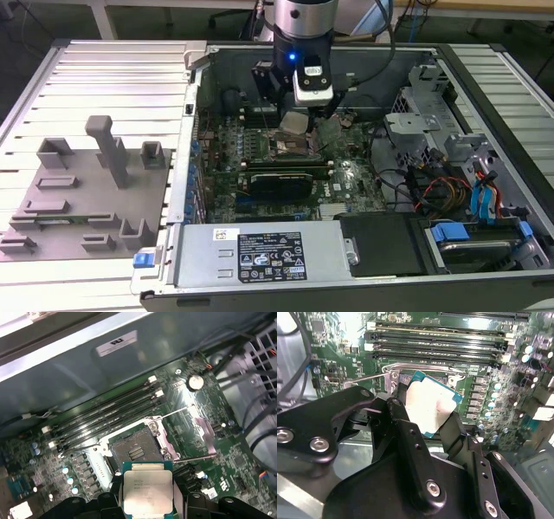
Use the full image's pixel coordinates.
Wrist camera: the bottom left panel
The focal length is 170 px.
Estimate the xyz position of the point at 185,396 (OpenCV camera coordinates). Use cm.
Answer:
(6.4, -3.0, 23.4)

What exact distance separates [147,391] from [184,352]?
0.07 metres

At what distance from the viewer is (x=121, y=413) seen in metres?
0.23

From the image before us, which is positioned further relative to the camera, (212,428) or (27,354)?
(212,428)

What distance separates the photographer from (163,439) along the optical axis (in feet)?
0.73

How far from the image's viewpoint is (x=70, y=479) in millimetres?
219

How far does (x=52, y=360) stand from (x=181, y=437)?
0.19 m

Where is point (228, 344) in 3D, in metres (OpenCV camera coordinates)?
(0.134, -0.110, 0.252)

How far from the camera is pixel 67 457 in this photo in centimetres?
22.8

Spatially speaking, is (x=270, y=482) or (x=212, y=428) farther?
(x=270, y=482)

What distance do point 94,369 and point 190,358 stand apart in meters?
0.15

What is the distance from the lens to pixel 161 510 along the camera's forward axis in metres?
0.14

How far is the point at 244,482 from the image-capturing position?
232 mm

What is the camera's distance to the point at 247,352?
0.800 ft

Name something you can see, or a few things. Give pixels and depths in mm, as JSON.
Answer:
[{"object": "open socket", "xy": [136, 449], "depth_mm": 228}, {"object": "cpu", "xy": [147, 491], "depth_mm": 143}]

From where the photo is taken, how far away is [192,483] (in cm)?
22.5

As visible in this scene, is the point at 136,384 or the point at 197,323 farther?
the point at 136,384

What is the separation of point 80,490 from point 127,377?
0.531ft
